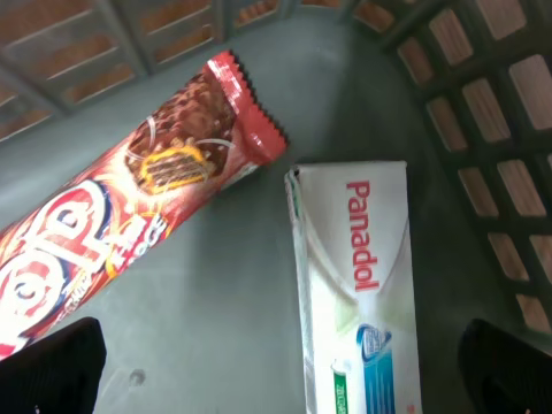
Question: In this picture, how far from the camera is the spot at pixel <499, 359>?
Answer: 7.8 cm

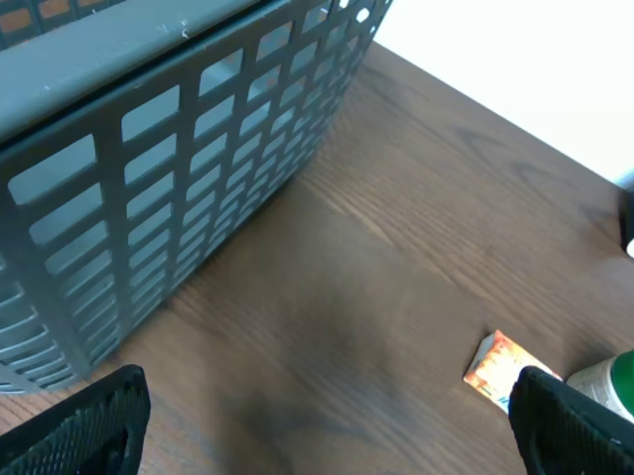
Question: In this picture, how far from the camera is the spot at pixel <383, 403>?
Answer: 34.8 cm

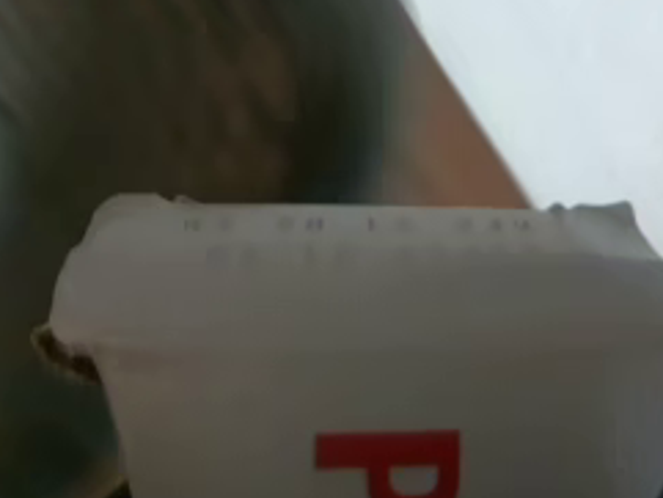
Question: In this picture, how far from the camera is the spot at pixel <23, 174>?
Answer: 44.6 cm

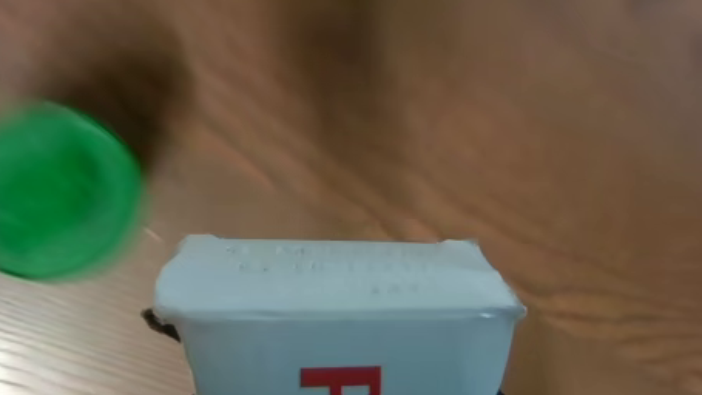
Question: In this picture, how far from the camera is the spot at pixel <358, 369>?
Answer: 6.4 cm

